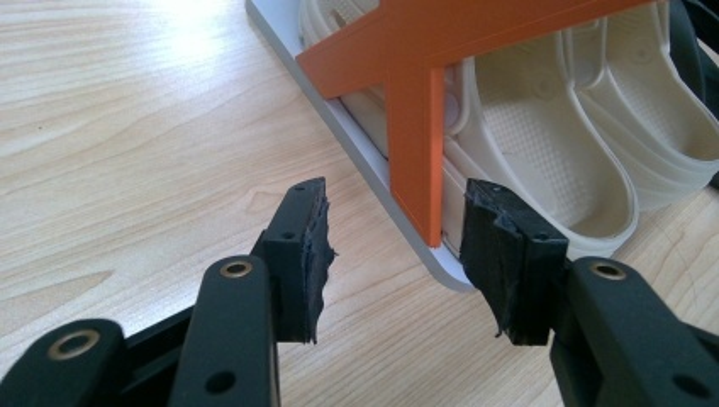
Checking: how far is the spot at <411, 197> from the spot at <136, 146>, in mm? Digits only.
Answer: 143
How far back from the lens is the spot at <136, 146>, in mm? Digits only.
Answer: 187
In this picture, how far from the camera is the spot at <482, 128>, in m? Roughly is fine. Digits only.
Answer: 0.16
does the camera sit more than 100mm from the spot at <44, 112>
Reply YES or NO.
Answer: YES
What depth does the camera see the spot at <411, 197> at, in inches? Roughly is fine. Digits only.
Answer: 7
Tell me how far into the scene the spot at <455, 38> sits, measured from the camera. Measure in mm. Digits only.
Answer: 132
